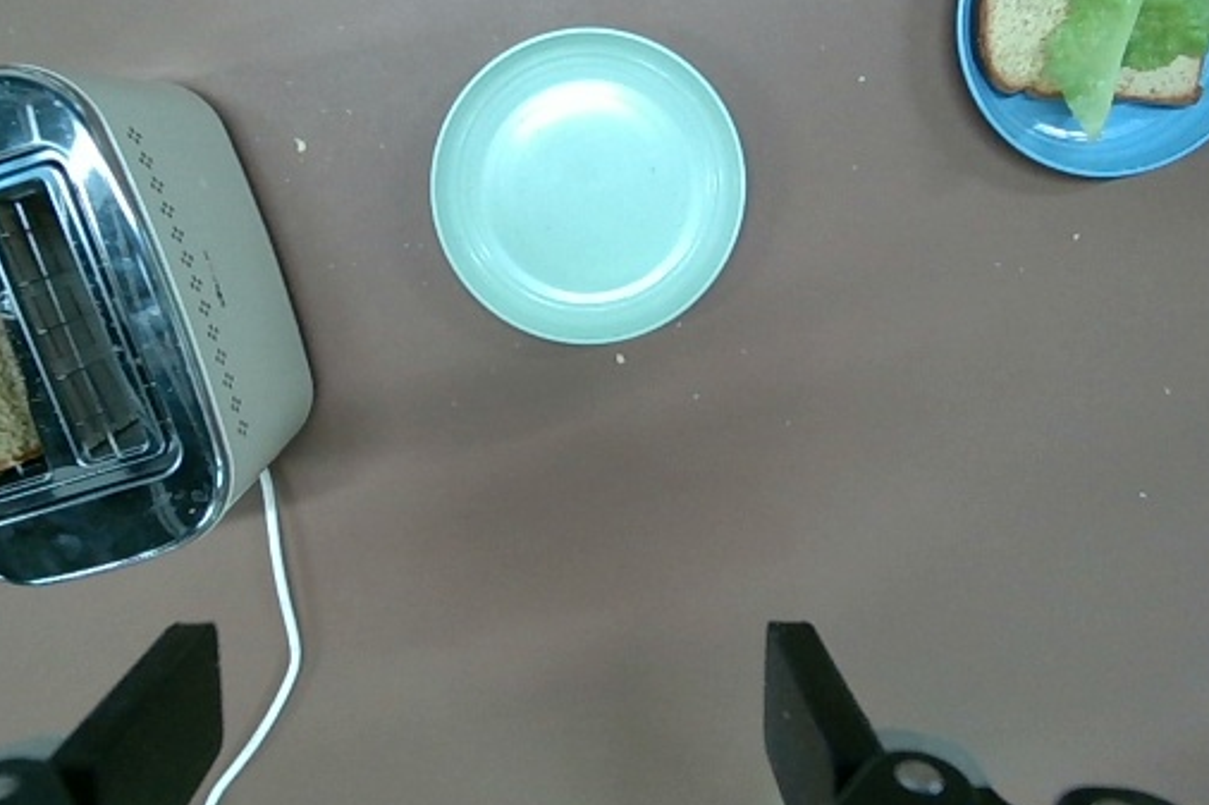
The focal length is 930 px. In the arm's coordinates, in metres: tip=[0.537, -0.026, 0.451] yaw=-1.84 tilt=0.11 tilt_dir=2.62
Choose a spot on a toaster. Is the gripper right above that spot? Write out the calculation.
Toaster: pixel (94, 199)
Going straight down, the gripper lands at: (558, 251)
Gap right in the picture ≈ -0.211 m
Gap up in the picture ≈ 0.055 m
Picture right, in the arm's axes = (cos(yaw), sin(yaw)) = (cos(-1.84), sin(-1.84)) = (-0.266, -0.964)
Picture up, in the arm's axes = (-sin(yaw), cos(yaw)) = (0.964, -0.266)
Move = gap right · picture right + gap up · picture up = -0.211 · (-0.266, -0.964) + 0.055 · (0.964, -0.266) = (0.109, 0.189) m
Target = tip + move = (0.537, -0.026) + (0.109, 0.189) = (0.646, 0.163) m
Distance to move = √(0.109² + 0.189²) = 0.218 m
Lined up (within 0.02 m)? 0.218 ≥ 0.02, so no
